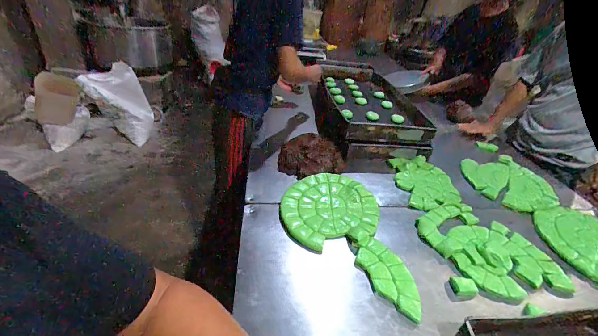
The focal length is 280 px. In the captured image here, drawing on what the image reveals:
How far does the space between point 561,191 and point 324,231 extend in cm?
116.1

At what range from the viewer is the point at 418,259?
2.418 ft

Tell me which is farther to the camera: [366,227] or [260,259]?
[366,227]

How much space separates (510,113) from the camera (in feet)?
4.507

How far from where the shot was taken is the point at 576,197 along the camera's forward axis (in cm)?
112.9

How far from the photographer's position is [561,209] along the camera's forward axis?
3.149 ft

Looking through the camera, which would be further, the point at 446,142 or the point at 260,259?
the point at 446,142

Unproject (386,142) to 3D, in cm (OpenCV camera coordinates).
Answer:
(34.1, -9.9, 111.0)

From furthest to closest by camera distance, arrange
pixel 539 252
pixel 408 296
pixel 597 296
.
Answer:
pixel 539 252 → pixel 597 296 → pixel 408 296

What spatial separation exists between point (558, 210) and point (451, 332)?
704 mm

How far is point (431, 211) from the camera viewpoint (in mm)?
876

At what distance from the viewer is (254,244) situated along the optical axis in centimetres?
71.2

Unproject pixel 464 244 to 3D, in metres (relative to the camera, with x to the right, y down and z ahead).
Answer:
(0.447, 0.206, 0.767)

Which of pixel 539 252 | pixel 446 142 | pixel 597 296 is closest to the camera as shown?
pixel 597 296

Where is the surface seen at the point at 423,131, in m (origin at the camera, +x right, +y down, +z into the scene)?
(0.476, -0.141, 1.090)

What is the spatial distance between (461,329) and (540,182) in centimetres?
82.1

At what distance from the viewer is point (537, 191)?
1.022 metres

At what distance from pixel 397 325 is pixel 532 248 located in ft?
1.702

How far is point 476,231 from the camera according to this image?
0.821m

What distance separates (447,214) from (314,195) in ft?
1.347

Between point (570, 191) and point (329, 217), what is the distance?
113.1cm

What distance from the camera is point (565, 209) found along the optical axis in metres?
0.961

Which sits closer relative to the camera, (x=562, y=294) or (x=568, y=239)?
(x=562, y=294)
